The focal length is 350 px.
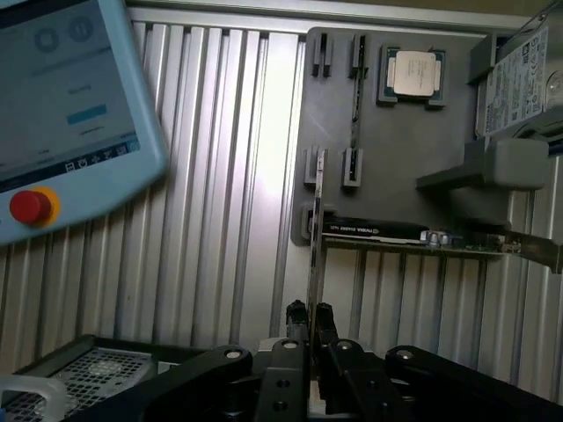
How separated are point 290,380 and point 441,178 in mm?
238

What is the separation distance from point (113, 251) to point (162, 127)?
0.135m

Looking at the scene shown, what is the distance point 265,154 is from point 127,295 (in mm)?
198

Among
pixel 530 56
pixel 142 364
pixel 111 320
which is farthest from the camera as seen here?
pixel 111 320

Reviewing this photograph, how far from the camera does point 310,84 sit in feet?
1.107

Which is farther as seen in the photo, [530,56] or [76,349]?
[76,349]

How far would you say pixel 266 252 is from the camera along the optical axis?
13.58 inches

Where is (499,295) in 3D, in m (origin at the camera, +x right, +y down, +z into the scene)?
(0.214, 0.079, 0.336)

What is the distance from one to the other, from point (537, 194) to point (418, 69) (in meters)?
0.171

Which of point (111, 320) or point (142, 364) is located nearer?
point (142, 364)

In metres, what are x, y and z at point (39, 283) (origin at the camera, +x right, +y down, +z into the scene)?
(-0.246, 0.070, 0.349)

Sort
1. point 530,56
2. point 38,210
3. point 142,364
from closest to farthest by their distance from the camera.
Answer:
1. point 530,56
2. point 38,210
3. point 142,364

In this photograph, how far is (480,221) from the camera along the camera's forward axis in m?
0.310

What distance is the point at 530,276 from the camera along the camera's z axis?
1.102ft

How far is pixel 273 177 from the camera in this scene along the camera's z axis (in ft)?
1.134

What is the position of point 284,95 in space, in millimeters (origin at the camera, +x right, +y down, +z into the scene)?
(4, -120, 347)

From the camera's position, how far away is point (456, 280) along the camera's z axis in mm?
338

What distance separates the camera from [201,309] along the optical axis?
344mm

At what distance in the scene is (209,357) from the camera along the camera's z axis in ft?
0.320

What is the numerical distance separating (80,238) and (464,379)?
36.3 centimetres

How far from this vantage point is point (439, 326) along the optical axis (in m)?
0.337

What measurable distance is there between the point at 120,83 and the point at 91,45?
0.147 feet

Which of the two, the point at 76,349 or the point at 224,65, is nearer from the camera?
the point at 76,349
